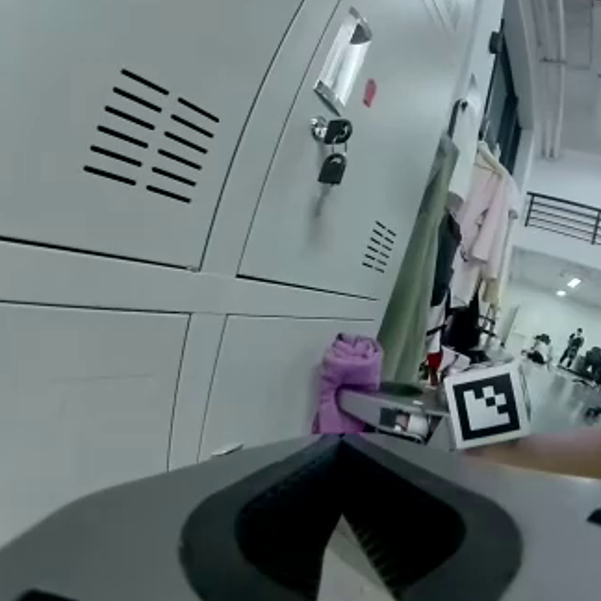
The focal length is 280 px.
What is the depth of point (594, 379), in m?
4.58
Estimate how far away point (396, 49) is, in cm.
26.0
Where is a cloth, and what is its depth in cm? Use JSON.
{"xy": [347, 377], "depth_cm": 29.0}
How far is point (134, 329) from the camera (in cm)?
15.5
